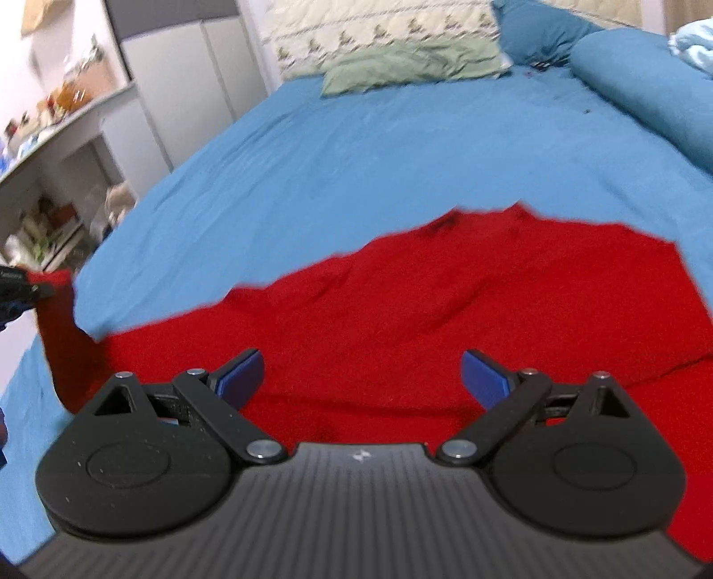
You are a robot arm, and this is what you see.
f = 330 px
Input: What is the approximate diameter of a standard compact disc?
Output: A standard compact disc is about 12 centimetres in diameter.
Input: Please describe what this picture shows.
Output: A dark two-fingered gripper is positioned over a red garment or cloth spread on a blue-covered bed, with pillows at the far end and cluttered shelves to the left.
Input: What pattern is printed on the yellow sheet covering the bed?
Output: The sheet is plain blue.
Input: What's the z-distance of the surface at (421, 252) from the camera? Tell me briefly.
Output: Looks like 337 mm.
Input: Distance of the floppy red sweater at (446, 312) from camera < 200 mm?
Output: no
